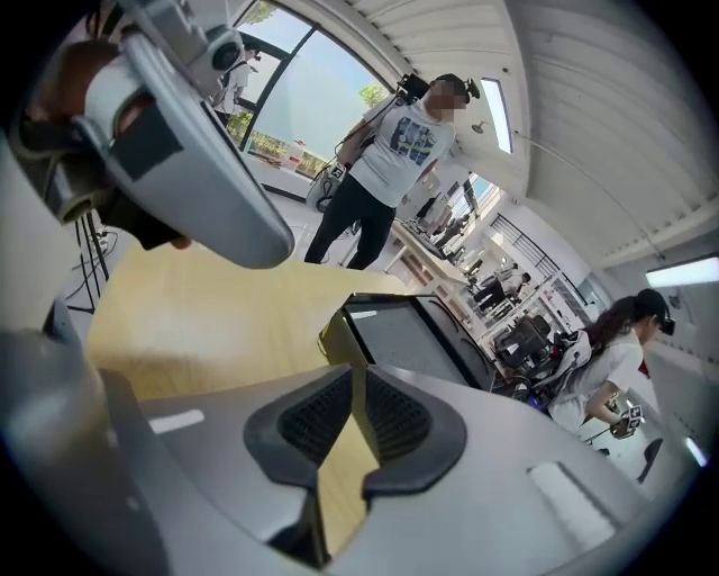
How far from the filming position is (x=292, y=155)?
1090.9 centimetres

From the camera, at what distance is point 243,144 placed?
8.785m

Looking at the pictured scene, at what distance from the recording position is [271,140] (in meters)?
9.440

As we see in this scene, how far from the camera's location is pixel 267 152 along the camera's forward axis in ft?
32.695

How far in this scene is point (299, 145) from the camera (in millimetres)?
10568
